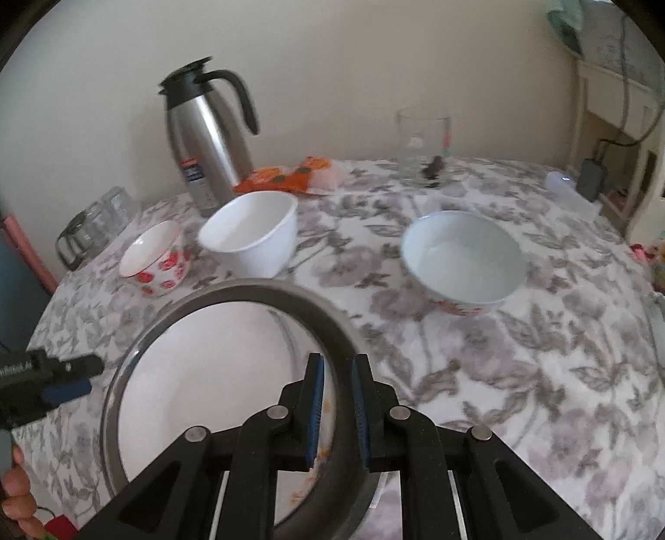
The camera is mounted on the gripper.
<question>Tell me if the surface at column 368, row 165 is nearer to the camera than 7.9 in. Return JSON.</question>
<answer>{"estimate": false}</answer>
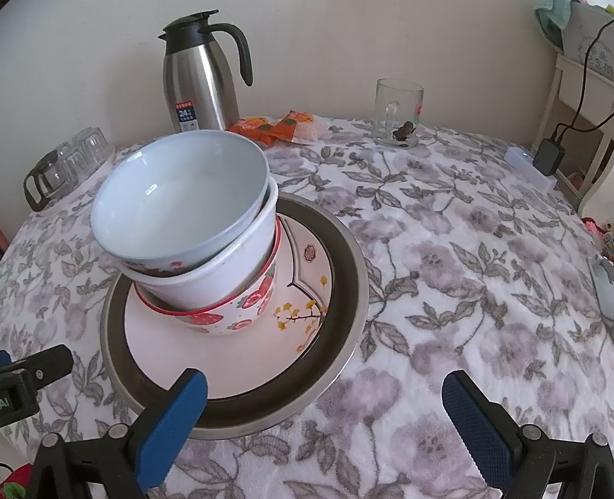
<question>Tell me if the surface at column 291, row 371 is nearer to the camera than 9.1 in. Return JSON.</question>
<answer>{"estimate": true}</answer>
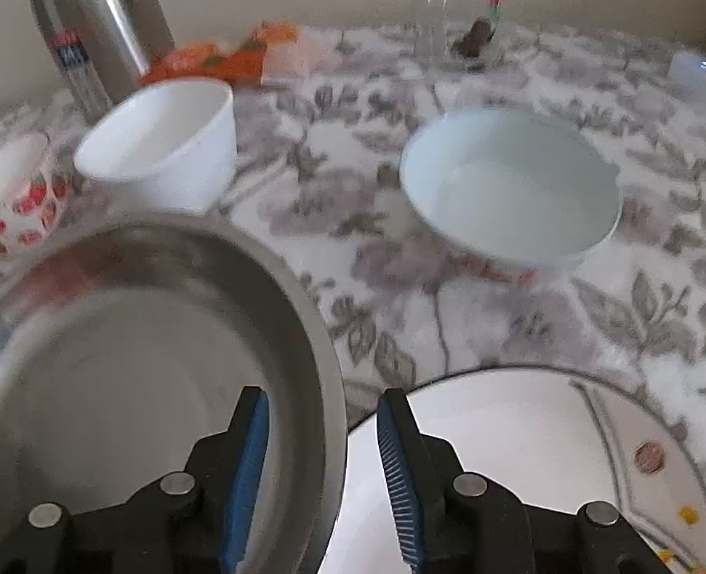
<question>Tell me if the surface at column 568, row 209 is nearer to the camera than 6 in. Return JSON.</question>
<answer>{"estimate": false}</answer>
